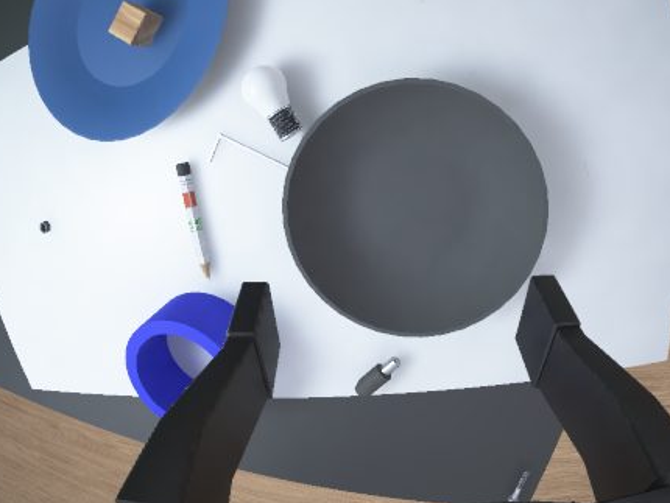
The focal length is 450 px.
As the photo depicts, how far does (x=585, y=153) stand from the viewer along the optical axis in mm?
247

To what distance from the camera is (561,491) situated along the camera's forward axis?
1130 millimetres

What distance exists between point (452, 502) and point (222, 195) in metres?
0.326

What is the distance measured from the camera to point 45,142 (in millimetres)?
314

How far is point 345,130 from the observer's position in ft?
0.834

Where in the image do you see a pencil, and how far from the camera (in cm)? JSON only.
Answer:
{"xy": [193, 217], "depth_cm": 29.9}

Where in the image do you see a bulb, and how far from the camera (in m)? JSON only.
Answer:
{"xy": [271, 100], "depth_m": 0.251}

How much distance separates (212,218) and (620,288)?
29.0cm

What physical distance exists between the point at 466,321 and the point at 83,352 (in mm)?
341

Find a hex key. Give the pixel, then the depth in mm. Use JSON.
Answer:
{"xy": [245, 148], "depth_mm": 284}

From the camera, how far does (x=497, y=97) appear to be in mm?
248

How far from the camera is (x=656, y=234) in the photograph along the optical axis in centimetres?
25.2

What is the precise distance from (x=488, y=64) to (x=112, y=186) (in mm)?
276

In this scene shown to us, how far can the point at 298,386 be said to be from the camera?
1.110 feet

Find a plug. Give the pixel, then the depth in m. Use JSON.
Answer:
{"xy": [376, 377], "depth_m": 0.307}

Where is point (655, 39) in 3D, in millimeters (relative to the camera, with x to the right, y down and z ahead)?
(200, -139, 214)

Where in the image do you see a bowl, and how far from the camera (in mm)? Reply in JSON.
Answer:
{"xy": [415, 207], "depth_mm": 275}

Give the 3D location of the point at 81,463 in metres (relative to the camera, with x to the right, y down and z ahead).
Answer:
(-1.042, 0.833, 1.489)

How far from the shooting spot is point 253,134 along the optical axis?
0.283m
